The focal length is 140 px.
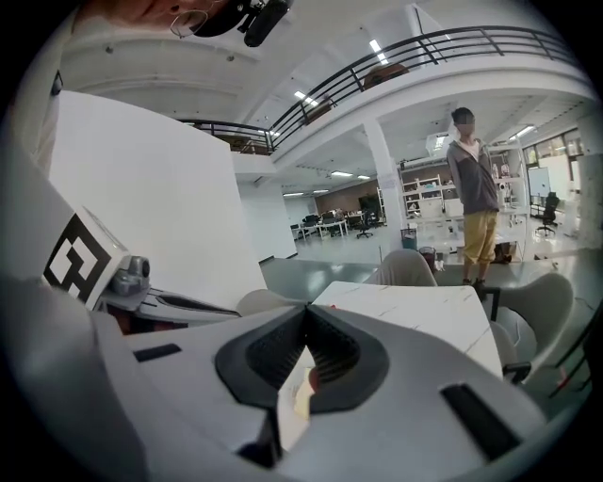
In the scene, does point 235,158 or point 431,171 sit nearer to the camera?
point 235,158

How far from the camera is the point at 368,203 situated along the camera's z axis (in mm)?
4922

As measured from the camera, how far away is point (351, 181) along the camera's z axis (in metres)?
5.07

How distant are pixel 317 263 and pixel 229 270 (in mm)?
2436

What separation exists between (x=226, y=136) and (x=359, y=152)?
10.921 ft

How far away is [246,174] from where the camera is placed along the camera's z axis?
113.66 inches

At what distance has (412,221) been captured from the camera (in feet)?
6.02

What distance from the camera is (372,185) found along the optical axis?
4.74m

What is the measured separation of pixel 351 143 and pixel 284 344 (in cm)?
361.6

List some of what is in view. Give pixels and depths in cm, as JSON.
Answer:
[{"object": "table", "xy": [414, 312], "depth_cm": 40.0}]

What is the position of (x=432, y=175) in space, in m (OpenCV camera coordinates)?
(4.082, -1.955, 3.445)

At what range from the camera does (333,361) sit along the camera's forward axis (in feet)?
0.23

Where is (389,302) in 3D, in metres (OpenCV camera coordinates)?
(0.338, 0.267, 0.494)

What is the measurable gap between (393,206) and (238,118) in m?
4.41

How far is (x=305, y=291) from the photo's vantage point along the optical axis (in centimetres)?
219.8

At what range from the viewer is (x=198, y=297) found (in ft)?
2.58

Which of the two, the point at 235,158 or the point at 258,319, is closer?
the point at 258,319

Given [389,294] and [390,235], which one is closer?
[389,294]
